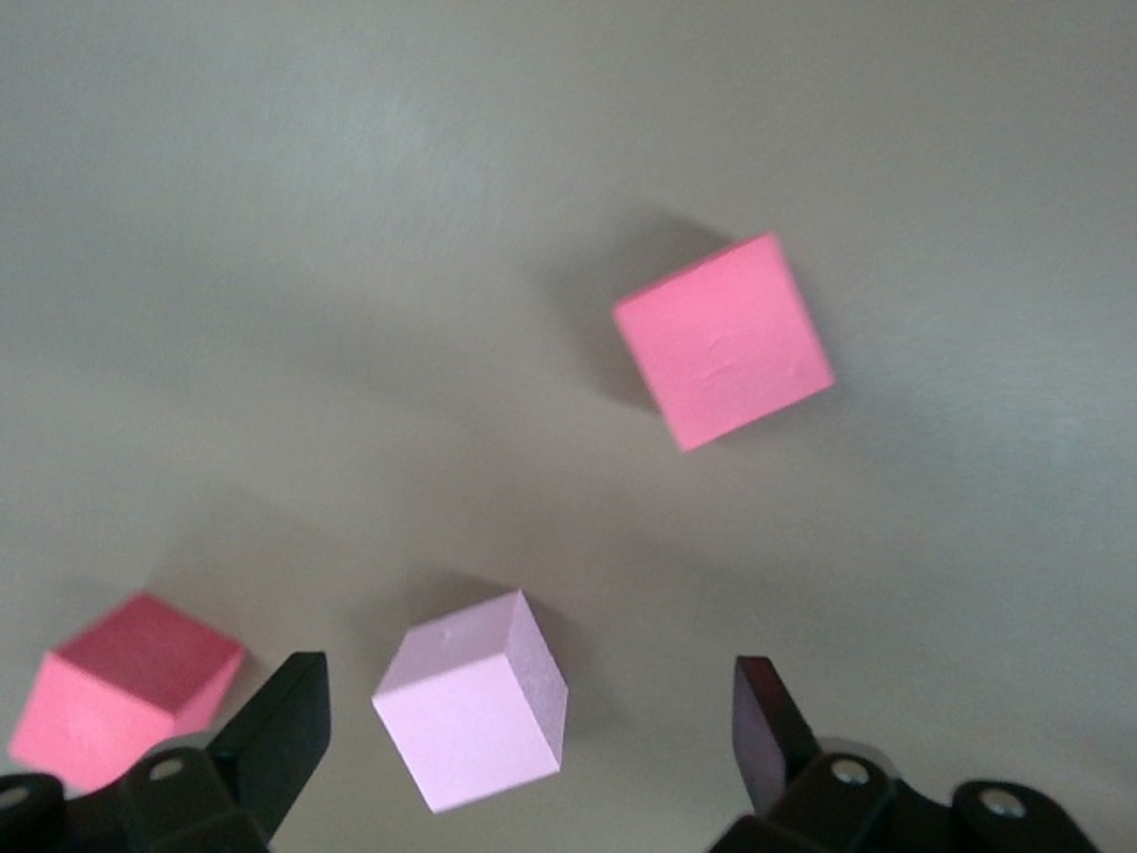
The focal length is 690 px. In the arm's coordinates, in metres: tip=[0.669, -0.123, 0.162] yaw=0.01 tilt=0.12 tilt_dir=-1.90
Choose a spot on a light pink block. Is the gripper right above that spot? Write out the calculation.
Light pink block: at (471, 697)
Spot straight below the gripper: (565, 496)
Error right in the picture ≈ -0.039 m
Error up in the picture ≈ -0.069 m
Picture right, in the arm's axes = (cos(yaw), sin(yaw)) = (cos(0.01), sin(0.01)) = (1.000, 0.010)
Picture up, in the arm's axes = (-sin(yaw), cos(yaw)) = (-0.010, 1.000)
Move = error right × picture right + error up × picture up = -0.039 × (1.000, 0.010) + (-0.069) × (-0.010, 1.000) = (-0.038, -0.069) m
Goal = tip + move = (0.669, -0.123) + (-0.038, -0.069) = (0.631, -0.192) m
Distance to move = √((-0.038)² + (-0.069)²) = 0.079 m
Lined up (within 0.02 m)? 0.079 ≥ 0.02, so no
